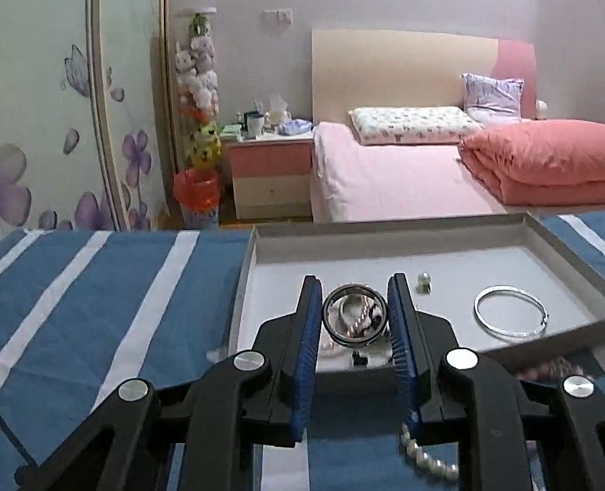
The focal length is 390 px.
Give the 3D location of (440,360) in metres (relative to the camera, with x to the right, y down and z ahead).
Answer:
(0.029, 0.026, 0.078)

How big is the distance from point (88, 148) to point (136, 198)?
0.468 meters

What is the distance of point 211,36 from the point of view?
1.998 m

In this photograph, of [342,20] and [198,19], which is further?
[342,20]

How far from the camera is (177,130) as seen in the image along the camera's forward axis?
7.137 ft

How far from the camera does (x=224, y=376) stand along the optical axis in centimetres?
7.6

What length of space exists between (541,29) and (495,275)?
8.491 ft

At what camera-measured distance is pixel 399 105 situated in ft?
7.031

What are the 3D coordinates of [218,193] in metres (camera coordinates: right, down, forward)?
(-0.465, -0.276, 2.078)

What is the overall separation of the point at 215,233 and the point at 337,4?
2.023m

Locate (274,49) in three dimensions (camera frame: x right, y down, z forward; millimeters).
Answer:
(-190, -1133, 2053)

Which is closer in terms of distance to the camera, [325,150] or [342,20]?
[325,150]

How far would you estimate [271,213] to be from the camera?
2.178 m

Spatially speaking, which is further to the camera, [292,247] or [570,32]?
[570,32]

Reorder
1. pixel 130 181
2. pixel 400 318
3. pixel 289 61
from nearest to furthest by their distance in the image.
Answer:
pixel 400 318 → pixel 130 181 → pixel 289 61

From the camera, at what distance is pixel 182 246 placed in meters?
0.454

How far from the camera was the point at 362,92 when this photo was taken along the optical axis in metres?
2.113

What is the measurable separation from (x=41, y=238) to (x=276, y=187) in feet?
5.497

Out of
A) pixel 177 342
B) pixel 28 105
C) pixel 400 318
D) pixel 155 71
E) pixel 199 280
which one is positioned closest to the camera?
pixel 400 318

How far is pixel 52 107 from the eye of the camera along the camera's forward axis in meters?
1.048

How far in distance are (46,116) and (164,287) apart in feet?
3.459

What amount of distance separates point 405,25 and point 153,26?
58.79 inches

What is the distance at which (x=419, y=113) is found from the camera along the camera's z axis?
2.012 m
